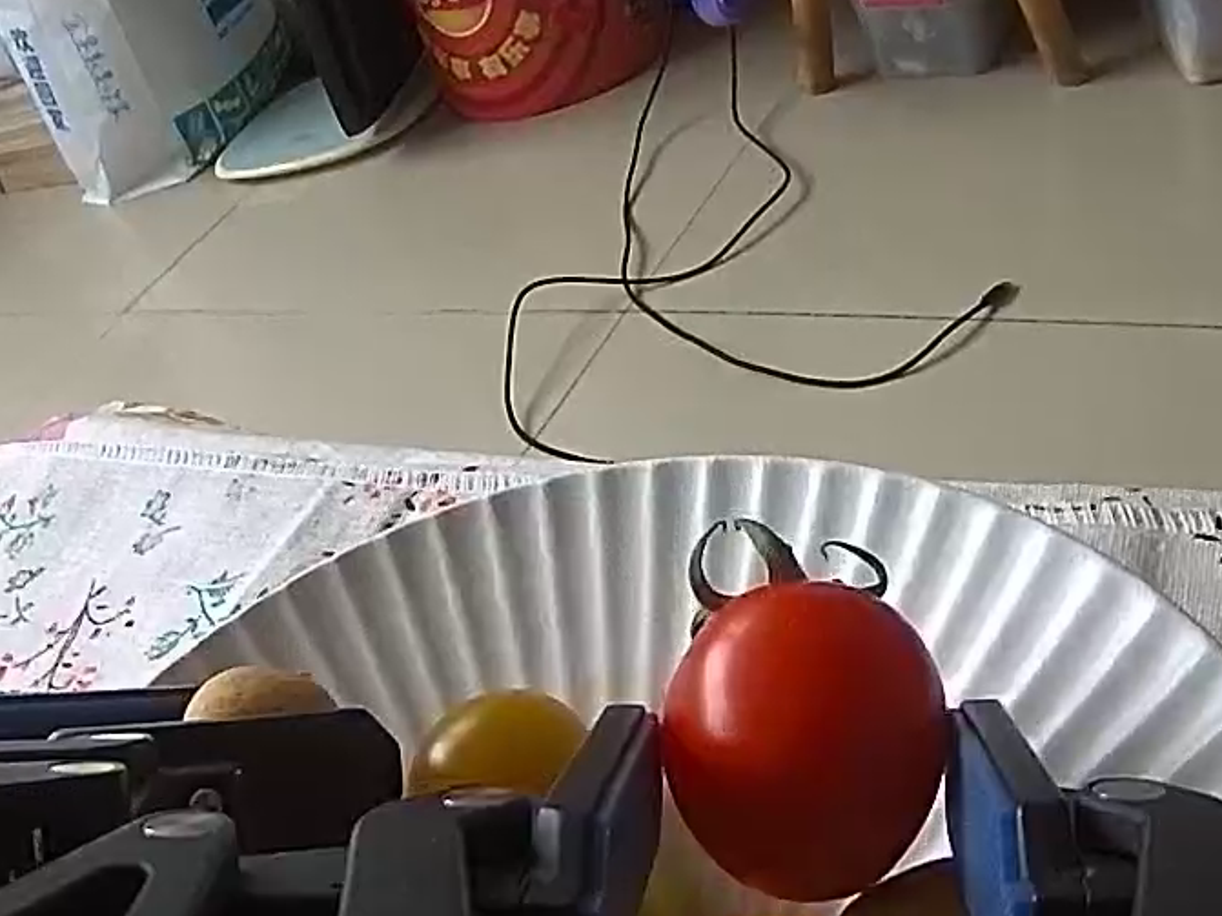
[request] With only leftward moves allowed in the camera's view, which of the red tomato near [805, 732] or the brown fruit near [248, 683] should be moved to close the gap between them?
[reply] the red tomato
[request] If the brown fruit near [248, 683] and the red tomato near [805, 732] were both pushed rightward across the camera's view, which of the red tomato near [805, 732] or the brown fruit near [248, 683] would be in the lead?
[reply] the red tomato
